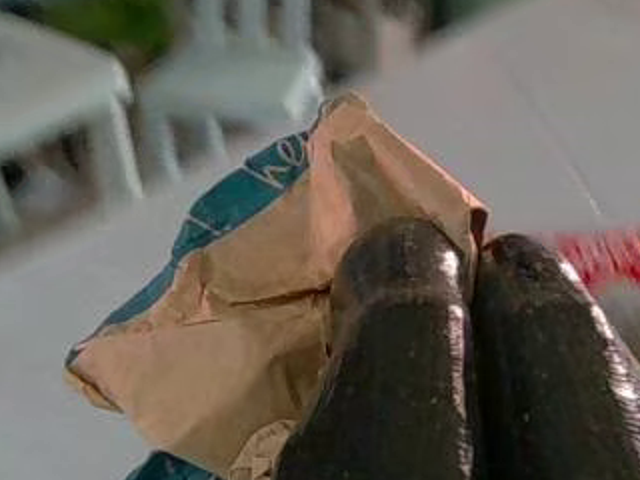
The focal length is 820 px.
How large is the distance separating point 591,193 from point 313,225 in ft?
0.942

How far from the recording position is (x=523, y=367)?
0.225ft

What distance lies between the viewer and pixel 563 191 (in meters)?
0.371

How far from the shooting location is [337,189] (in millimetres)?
112

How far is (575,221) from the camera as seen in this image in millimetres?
348

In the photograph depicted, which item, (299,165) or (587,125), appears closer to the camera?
(299,165)

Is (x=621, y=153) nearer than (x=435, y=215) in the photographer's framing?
No

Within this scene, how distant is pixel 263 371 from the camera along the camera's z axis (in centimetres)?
11.1

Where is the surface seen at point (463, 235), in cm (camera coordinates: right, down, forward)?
(1.8, -0.1, 9.9)

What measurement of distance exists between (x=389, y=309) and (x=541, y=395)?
0.050 ft

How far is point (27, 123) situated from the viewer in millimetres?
1013

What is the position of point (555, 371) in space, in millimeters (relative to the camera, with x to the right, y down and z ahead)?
(20, 11, 66)

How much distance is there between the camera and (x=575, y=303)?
76mm

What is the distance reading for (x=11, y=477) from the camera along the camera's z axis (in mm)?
236

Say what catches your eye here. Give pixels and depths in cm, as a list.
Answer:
- crumpled brown-and-teal paper wad (269, 321): 11.2 cm

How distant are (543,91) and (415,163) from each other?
15.70 inches
